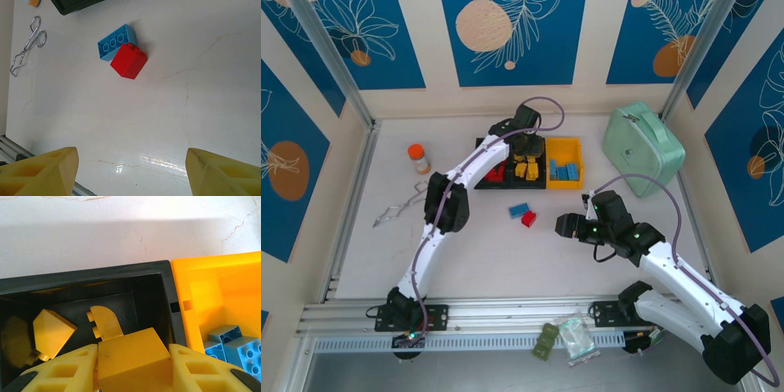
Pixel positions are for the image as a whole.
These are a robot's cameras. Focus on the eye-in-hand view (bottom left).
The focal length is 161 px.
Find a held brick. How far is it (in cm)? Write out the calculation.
Location: (134, 353)
Edge pixels: (97, 359), (171, 359)
Span in the image = 171 − 97 = 74 px
True span ≈ 3.7 cm
Distance from the camera = focal length × true span ÷ span in the image = 161 × 3.7 ÷ 74 = 8.1 cm
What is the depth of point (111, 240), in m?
0.189
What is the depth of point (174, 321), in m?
0.112
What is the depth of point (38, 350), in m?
0.127
